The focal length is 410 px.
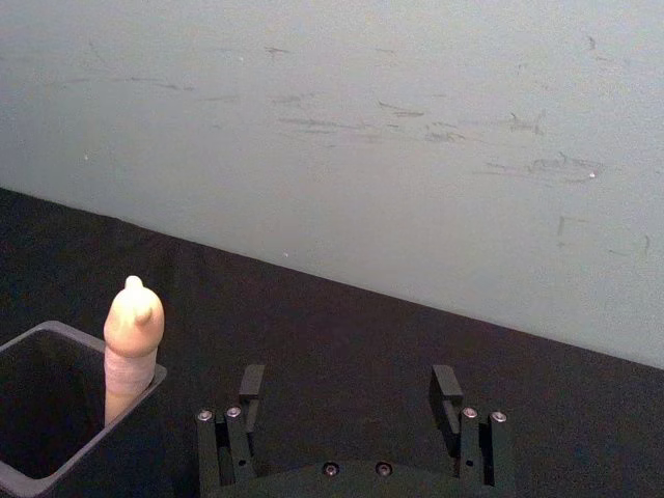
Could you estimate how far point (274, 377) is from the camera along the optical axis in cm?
31.9

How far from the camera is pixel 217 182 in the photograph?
452 mm

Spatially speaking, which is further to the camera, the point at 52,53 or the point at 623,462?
the point at 52,53

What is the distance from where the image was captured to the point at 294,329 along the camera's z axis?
1.190 feet

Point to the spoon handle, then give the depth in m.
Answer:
(133, 335), 0.127 m

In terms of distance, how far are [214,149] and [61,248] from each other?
0.210 meters

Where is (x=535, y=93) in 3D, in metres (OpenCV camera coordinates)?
(0.153, -0.115, 0.301)

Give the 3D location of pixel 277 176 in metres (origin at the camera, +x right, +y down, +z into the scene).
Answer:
(-0.053, -0.074, 0.419)

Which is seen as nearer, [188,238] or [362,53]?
[362,53]

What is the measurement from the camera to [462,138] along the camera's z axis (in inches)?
13.15

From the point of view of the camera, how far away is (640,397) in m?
0.313

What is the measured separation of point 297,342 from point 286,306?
4.8 centimetres

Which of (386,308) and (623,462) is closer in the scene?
(623,462)

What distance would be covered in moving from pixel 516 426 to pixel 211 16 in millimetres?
428

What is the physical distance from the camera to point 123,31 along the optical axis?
0.416m

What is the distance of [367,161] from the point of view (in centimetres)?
37.4

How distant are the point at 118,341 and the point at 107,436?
2.8 cm

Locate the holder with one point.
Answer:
[48,416]

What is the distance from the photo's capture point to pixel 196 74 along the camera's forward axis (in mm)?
405
